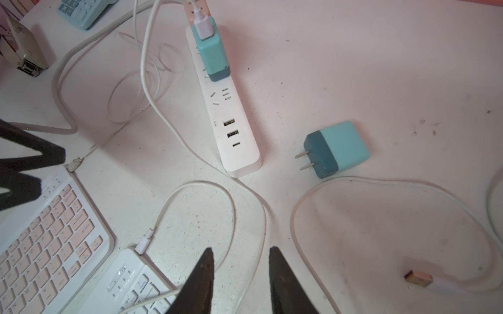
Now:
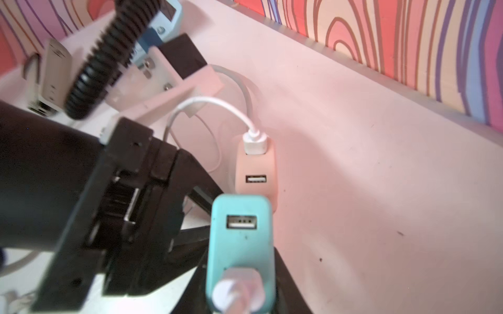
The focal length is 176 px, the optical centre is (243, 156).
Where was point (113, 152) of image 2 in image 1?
moved
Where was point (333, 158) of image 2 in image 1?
[249, 23]
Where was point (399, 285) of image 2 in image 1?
[289, 62]
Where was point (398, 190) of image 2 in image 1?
[286, 25]
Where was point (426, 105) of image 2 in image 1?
out of view
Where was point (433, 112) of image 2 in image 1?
out of view
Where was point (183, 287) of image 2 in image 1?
[178, 113]
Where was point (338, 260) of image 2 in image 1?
[259, 66]
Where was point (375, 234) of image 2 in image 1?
[276, 48]
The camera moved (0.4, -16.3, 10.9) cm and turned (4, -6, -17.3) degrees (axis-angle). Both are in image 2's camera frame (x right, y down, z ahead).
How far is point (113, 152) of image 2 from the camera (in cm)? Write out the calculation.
In image 1: it moved, so can't triangulate
Depth by eye ≈ 7.4 cm
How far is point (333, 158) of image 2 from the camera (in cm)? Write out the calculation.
In image 1: (249, 23)
Lens distortion: small, but non-square pixels can throw off triangulation
Depth by eye ≈ 17.8 cm
